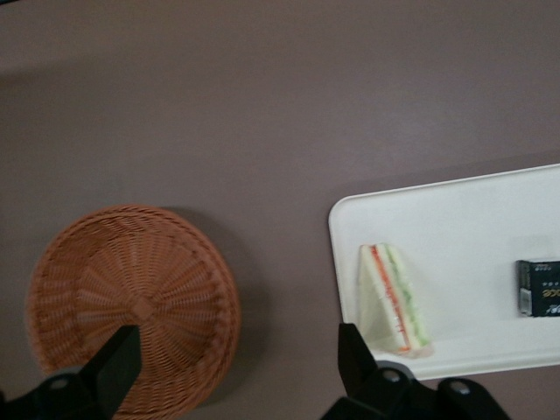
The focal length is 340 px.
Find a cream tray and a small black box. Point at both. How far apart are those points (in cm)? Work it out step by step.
Cream tray: pixel (455, 219), depth ≈ 46.4 cm
Small black box: pixel (539, 287), depth ≈ 43.7 cm
Difference in the image plane ≈ 13.0 cm
Depth difference = 46.4 − 43.7 = 2.7 cm
Total distance = √(difference in the image plane² + depth difference²) = √(13.0² + 2.7²) = 13.3 cm
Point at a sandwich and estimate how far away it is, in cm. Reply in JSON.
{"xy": [394, 302], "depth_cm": 43.9}
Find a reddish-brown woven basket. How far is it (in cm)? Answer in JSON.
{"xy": [132, 297], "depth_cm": 48.8}
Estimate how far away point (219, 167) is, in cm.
49.0
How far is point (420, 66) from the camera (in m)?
0.47
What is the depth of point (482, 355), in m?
0.46
